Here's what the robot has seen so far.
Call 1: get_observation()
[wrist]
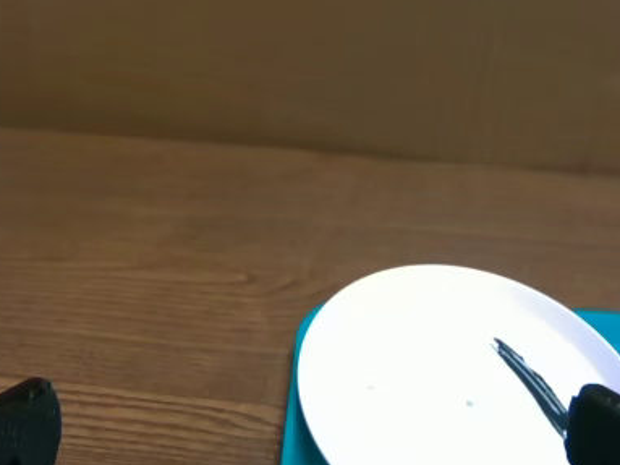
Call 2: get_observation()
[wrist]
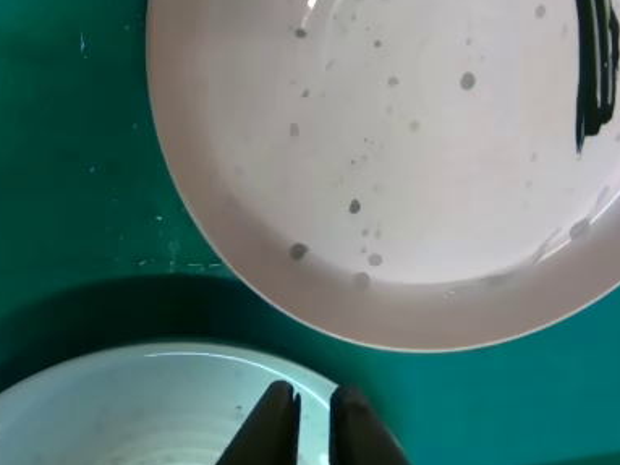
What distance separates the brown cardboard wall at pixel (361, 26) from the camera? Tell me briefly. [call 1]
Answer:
Looks like 53.3 centimetres.
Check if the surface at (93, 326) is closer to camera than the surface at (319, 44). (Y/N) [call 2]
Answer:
N.
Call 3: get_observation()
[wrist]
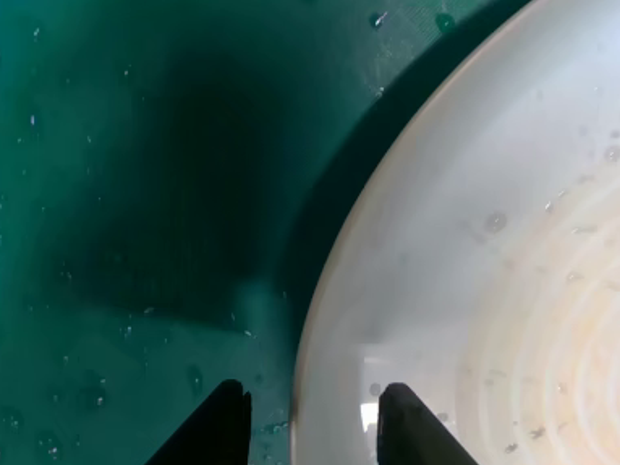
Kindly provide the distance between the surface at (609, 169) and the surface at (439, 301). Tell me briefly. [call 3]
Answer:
Around 4.0 centimetres.
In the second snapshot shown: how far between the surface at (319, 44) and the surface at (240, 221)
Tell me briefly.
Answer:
Around 5.8 centimetres, point to point.
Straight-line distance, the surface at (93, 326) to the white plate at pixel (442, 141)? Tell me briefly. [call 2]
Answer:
About 13.4 centimetres.
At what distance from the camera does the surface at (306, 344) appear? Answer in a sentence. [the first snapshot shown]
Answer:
Its depth is about 29.9 centimetres.
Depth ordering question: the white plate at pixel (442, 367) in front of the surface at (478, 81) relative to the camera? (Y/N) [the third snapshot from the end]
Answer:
Y.
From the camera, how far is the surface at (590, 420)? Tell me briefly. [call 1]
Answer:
Looks like 8.9 centimetres.
